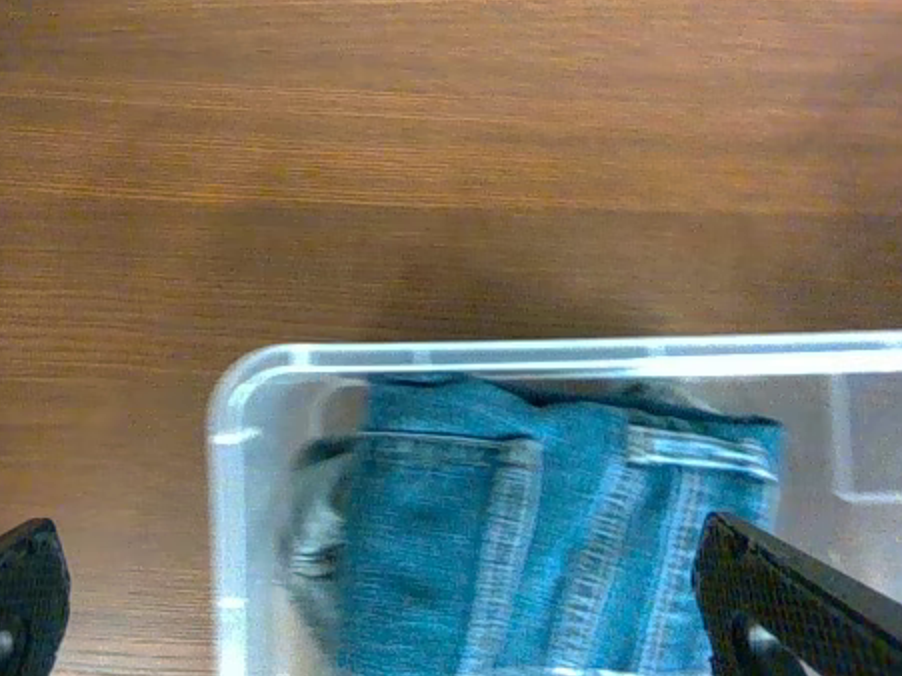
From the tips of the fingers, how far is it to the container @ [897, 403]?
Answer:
14.9 inches
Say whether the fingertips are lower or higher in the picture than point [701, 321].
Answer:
lower
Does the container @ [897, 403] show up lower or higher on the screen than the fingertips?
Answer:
higher
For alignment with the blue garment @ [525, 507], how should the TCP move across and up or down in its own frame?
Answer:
right: 1.9 inches, down: 3.4 inches
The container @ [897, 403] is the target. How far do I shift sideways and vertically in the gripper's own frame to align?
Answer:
right: 11.0 inches, down: 4.8 inches
